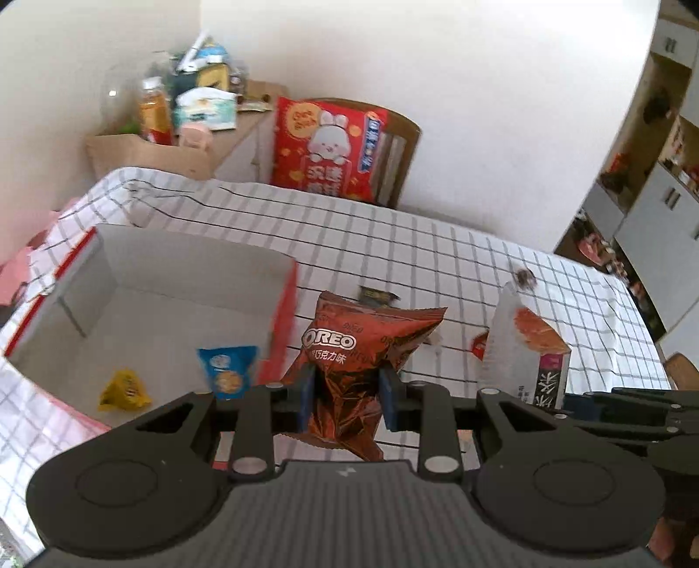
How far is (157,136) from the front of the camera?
0.542 meters

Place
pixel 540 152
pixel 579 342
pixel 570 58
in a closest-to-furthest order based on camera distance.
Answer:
pixel 579 342
pixel 570 58
pixel 540 152

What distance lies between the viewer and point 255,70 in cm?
91.8

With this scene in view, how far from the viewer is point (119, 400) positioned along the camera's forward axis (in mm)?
268

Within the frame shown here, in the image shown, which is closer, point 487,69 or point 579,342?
point 579,342

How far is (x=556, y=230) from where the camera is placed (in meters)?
1.248

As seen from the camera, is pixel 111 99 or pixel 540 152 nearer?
pixel 111 99

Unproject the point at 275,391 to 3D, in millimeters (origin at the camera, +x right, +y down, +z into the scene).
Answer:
(-22, 31, 98)

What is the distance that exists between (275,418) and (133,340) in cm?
35.3

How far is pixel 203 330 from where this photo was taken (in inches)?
14.66

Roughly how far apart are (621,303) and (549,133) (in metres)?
0.751

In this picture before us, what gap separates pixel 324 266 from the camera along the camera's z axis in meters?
0.478

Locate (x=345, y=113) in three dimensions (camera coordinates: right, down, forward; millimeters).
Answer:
(-3, -561, 923)

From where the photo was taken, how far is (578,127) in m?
0.893

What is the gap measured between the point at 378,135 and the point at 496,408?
1057 mm

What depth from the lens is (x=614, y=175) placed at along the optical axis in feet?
6.787

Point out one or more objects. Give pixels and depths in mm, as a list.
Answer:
- brown Oreo packet (363, 350): 132 mm
- blue packet (227, 372): 305 mm
- red cushion (328, 149): 963 mm
- cluttered sideboard (184, 127): 588 mm
- yellow packet (125, 390): 273 mm

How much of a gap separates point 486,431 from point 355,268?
415 mm
